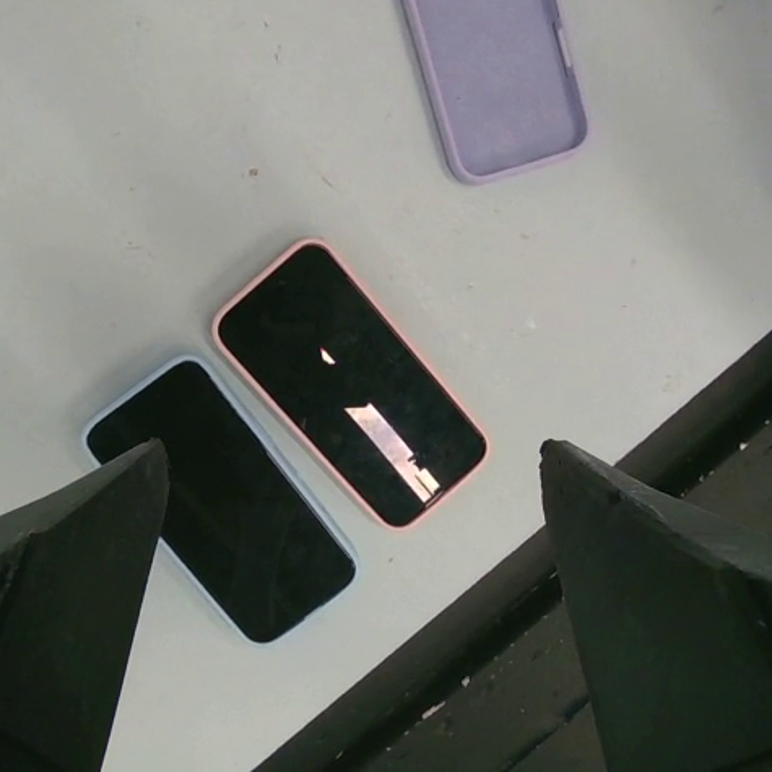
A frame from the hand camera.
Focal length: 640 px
fingertips → the lilac phone case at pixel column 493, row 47 ... 269 millimetres.
